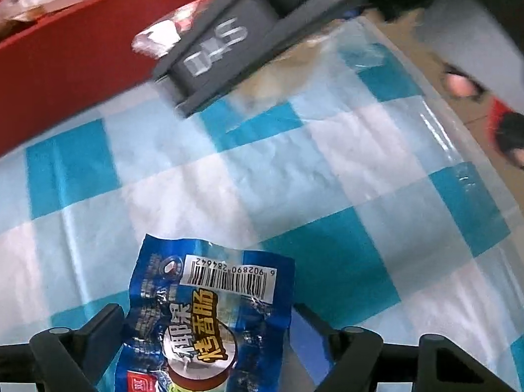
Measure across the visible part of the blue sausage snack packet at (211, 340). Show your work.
True size: about 6.3 cm
Opposite edges: (125, 326), (282, 352)
Size in pixels = sqrt((282 - 125)^2 + (352 - 326)^2) = 159 px
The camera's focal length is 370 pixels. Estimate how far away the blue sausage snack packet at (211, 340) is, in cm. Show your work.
Distance = focal length * true size / size in pixels = 370 * 6.3 / 159 = 14.7 cm
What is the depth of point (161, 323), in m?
0.14
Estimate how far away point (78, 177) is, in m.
0.20
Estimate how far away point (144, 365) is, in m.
0.14
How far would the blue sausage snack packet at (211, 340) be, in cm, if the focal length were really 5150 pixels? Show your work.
Distance = focal length * true size / size in pixels = 5150 * 6.3 / 159 = 204.1 cm
